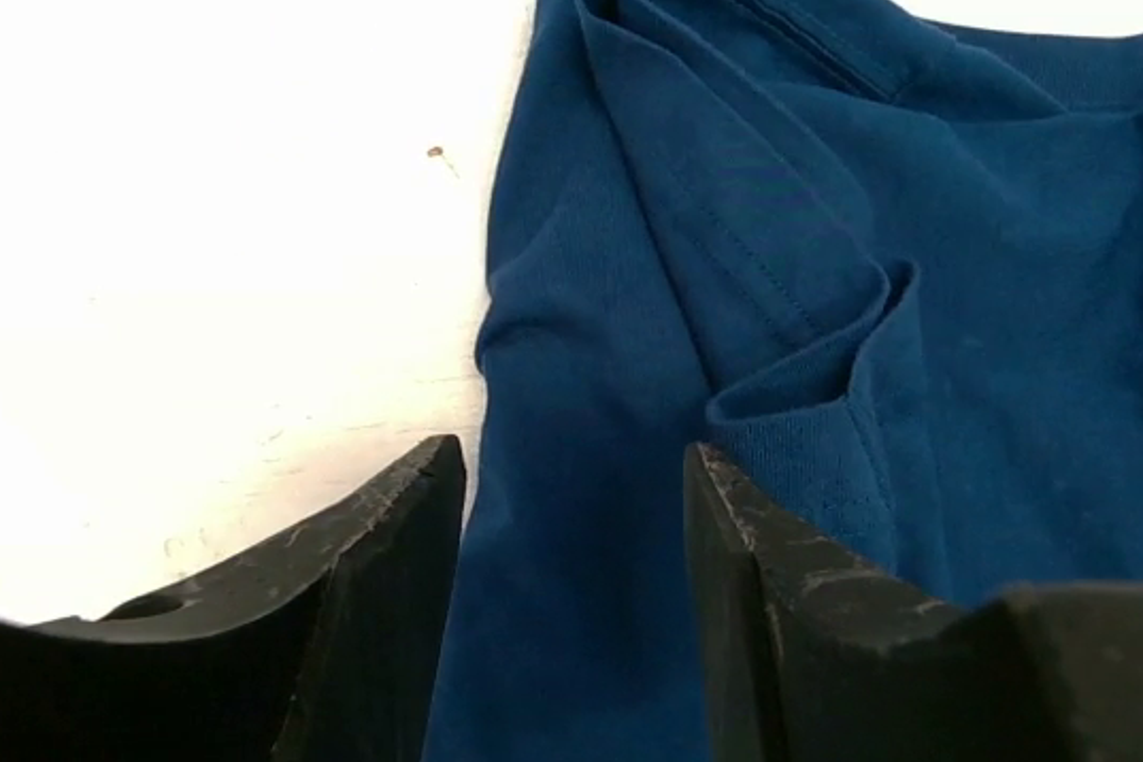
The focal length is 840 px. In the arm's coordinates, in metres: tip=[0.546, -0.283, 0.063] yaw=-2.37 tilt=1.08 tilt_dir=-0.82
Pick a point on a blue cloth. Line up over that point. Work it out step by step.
Blue cloth: at (963, 277)
Where the gripper would land: (569, 470)
Gap right in the picture ≈ 0.086 m
Gap up in the picture ≈ 0.042 m
Picture right, in the arm's axes = (cos(yaw), sin(yaw)) = (cos(-2.37), sin(-2.37)) = (-0.717, -0.697)
Picture up, in the arm's axes = (-sin(yaw), cos(yaw)) = (0.697, -0.717)
Move = gap right × picture right + gap up × picture up = 0.086 × (-0.717, -0.697) + 0.042 × (0.697, -0.717) = (-0.032, -0.090) m
New position = tip + move = (0.546, -0.283) + (-0.032, -0.090) = (0.514, -0.373) m
Distance to move = √((-0.032)² + (-0.090)²) = 0.096 m
Lined up to begin with (within 0.02 m)? 0.096 ≥ 0.02, so no
